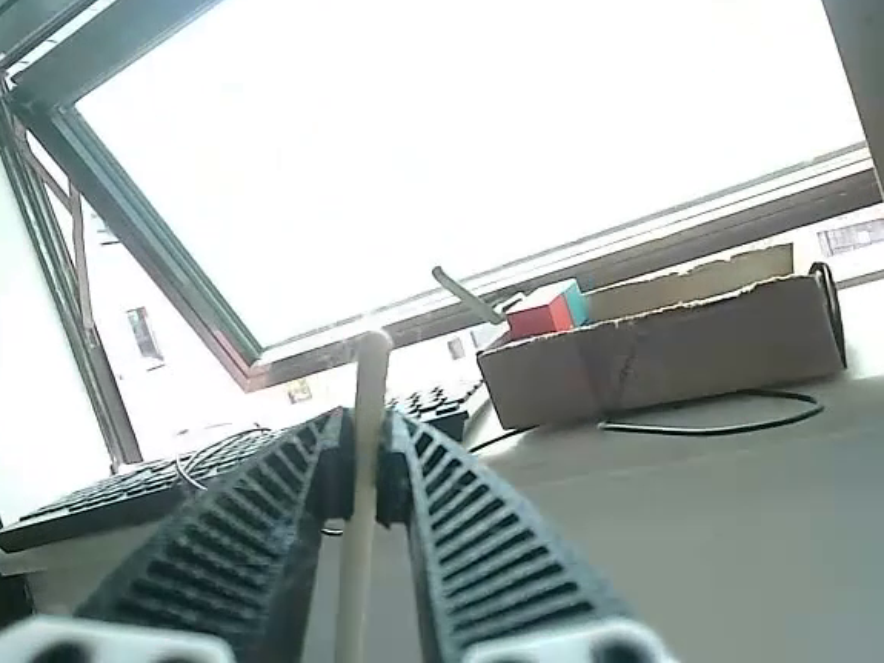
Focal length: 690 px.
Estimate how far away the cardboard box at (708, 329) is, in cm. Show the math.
Physical span ≈ 18.3 cm
Endpoints: (484, 374), (835, 304)
Span in the image = sqrt((835 - 484)^2 + (374 - 304)^2) = 358 px
Depth = focal length * physical span / span in the image = 690 * 18.3 / 358 = 35.3 cm
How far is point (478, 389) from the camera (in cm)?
47.9
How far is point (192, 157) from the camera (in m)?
0.842
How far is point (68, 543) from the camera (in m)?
0.605
